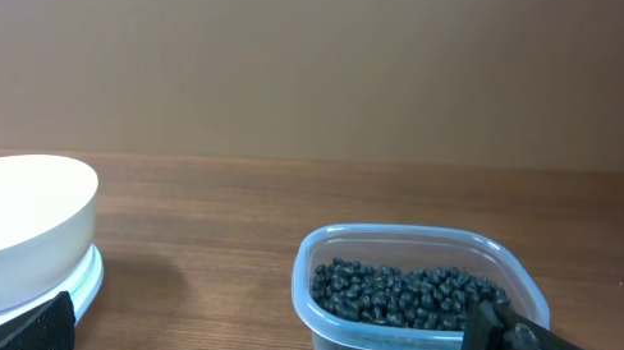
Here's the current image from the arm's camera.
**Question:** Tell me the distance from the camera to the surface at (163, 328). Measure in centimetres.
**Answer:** About 33 centimetres from the camera.

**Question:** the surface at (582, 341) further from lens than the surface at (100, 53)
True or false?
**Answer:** False.

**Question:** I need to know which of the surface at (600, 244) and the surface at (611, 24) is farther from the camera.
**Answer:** The farther one is the surface at (611, 24).

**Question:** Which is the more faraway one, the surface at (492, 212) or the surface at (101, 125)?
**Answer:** The surface at (101, 125) is further.

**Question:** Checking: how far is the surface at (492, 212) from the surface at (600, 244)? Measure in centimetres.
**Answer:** About 11 centimetres.

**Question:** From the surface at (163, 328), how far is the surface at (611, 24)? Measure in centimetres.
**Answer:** Somewhere around 63 centimetres.

